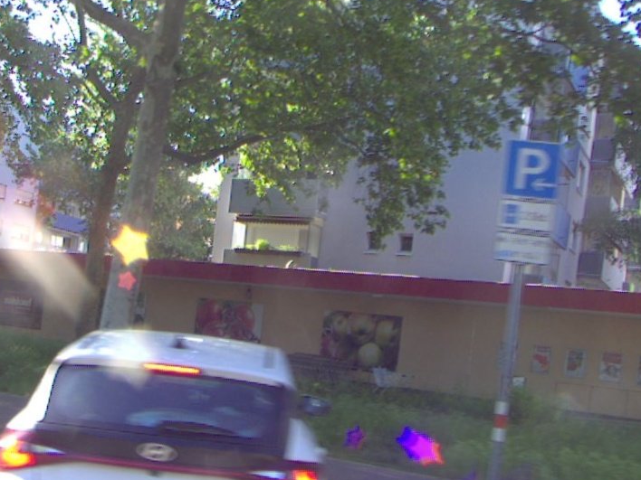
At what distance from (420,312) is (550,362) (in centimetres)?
469

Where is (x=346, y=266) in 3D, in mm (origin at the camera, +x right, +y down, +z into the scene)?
(965, 1024, 35445)

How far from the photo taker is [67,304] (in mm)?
38012

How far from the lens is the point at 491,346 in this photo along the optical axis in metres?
30.3

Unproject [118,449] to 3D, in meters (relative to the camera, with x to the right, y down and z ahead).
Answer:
(-0.93, 0.93, 3.98)

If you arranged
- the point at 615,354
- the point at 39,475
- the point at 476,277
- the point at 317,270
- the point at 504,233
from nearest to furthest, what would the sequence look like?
1. the point at 39,475
2. the point at 504,233
3. the point at 615,354
4. the point at 476,277
5. the point at 317,270

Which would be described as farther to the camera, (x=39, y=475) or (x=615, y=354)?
(x=615, y=354)

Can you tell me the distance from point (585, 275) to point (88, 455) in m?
44.9

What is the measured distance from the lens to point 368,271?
115 ft

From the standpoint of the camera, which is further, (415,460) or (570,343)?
(570,343)

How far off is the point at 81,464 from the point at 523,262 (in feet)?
13.2

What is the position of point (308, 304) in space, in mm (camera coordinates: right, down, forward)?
(-491, 2301, 33285)

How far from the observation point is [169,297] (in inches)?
1411

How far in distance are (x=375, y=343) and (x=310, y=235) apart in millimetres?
6088

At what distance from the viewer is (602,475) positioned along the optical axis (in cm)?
956

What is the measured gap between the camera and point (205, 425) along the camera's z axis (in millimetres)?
4450

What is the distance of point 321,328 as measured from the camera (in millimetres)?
32926

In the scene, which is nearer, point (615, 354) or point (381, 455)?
point (381, 455)

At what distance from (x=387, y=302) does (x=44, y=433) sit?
2831 centimetres

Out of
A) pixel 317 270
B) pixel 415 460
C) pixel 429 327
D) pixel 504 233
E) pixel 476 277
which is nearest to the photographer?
pixel 504 233

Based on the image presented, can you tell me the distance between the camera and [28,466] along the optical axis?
4076mm

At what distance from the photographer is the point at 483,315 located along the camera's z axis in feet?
100

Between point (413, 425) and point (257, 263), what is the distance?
22436 millimetres
